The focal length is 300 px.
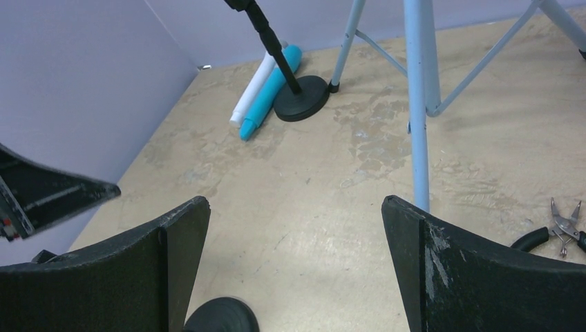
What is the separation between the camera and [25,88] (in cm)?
55.9

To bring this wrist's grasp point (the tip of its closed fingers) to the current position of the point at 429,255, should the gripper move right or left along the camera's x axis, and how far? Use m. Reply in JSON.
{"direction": "right", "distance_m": 0.045}

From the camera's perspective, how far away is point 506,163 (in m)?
0.34

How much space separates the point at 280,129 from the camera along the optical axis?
54.1 cm

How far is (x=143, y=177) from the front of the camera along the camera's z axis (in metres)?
0.64

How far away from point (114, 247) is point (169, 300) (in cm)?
3.3

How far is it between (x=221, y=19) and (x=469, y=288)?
0.78 m

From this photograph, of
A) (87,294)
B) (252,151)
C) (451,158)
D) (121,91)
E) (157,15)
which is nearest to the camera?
(87,294)

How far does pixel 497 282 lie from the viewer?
0.06 meters

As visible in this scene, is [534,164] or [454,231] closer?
[454,231]

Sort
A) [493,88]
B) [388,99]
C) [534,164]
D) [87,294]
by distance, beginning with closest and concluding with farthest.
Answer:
[87,294], [534,164], [493,88], [388,99]

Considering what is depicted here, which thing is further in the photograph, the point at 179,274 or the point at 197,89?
the point at 197,89

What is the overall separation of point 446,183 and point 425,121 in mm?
136

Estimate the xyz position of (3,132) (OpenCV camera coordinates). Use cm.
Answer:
(-53.3, -6.9, 53.7)

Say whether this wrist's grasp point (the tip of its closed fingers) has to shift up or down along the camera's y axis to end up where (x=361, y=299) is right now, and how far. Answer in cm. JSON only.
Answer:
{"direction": "down", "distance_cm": 12.1}

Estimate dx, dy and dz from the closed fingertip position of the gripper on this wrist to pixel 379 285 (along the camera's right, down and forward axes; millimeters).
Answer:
(88, 107, 169)

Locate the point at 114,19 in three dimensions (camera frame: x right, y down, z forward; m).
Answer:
(-0.426, -0.349, 0.685)

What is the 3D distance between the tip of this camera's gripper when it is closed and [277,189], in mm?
312

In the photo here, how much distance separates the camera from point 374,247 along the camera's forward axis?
34.6cm

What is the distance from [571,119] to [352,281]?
1.015 feet

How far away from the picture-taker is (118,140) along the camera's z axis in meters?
0.71

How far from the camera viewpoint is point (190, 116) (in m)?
0.71

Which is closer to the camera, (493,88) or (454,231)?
(454,231)

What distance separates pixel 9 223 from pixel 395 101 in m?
0.47

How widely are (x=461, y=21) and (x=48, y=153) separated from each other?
32.24 inches

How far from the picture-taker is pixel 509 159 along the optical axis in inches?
13.39

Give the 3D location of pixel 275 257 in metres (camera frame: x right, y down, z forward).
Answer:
(-0.030, 0.113, 0.391)
